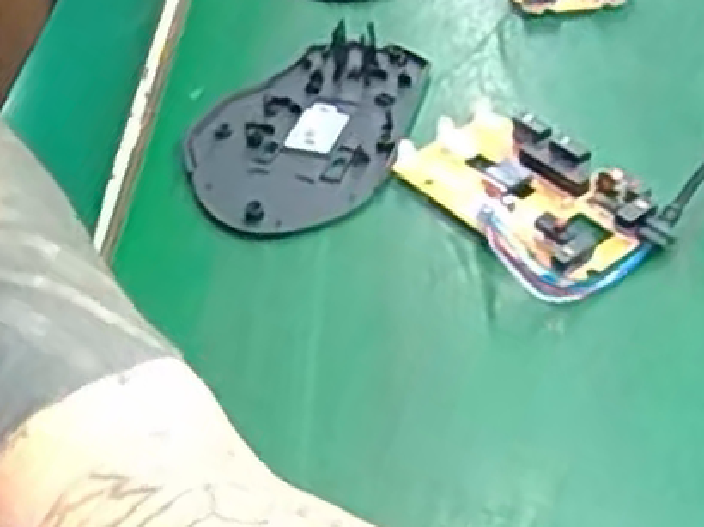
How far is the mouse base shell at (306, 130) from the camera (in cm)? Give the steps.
Endpoints: (203, 211), (428, 61)
Actual size ≈ 9.4 cm
Size in pixels = √((428 − 203)² + (211 − 61)²) = 270 px
Focal length ≈ 1190 px
Distance from the camera = focal length × actual size / size in pixels = 1190 × 9.4 / 270 = 41.4 cm
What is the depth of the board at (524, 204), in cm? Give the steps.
Endpoints: (441, 117), (622, 279)
Actual size ≈ 7.7 cm
Size in pixels = √((622 − 441)² + (279 − 117)²) = 243 px
Distance from the camera = focal length × actual size / size in pixels = 1190 × 7.7 / 243 = 37.7 cm
